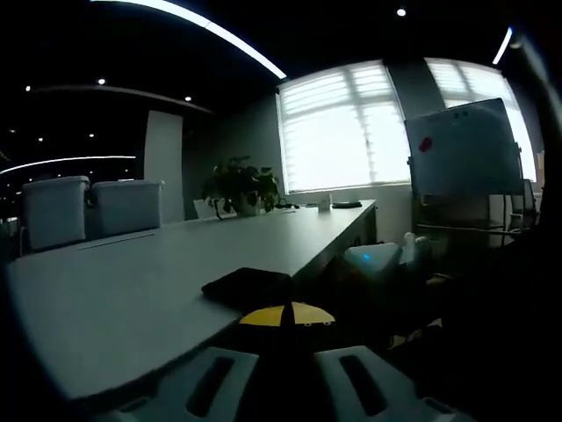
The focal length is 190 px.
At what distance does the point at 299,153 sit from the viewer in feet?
8.077

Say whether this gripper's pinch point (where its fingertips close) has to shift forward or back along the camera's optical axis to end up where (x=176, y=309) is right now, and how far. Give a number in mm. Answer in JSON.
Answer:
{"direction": "back", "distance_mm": 27}

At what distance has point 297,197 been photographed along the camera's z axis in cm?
249.0

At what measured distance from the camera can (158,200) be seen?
2.570 feet

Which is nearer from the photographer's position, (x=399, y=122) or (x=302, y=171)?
(x=399, y=122)

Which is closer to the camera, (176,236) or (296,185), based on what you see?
(176,236)

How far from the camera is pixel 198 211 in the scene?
147.6 centimetres

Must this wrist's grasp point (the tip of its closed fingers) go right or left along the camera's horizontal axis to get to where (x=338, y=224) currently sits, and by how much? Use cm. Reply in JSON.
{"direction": "right", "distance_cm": 11.5}

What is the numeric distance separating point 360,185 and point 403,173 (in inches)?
21.95

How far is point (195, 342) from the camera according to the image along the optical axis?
0.067 meters

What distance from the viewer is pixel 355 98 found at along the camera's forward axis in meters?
1.980

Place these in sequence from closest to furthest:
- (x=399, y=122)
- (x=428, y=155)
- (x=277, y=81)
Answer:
(x=428, y=155) → (x=399, y=122) → (x=277, y=81)

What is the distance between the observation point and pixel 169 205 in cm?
259.6

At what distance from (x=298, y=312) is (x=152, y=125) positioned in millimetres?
3471

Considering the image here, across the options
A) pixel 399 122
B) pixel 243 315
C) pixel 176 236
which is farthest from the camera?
pixel 399 122

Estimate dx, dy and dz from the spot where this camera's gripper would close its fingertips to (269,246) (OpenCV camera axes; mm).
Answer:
(-23, -4, 140)

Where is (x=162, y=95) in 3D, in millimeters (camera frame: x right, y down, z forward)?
(-2014, -1929, 2050)

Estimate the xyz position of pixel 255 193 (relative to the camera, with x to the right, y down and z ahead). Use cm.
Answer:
(-14.9, -9.8, 88.9)

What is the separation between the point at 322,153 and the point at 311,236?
220.3 centimetres

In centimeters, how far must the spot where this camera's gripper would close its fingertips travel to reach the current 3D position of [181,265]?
14.4

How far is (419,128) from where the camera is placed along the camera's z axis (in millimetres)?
1006

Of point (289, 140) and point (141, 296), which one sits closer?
point (141, 296)

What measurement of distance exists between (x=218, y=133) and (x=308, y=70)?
6.717 ft

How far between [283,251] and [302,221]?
30.3cm

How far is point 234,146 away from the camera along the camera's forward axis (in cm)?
301.7

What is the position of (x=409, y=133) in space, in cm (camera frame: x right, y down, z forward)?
(94.1, -61.9, 109.6)

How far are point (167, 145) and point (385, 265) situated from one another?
3.431 m
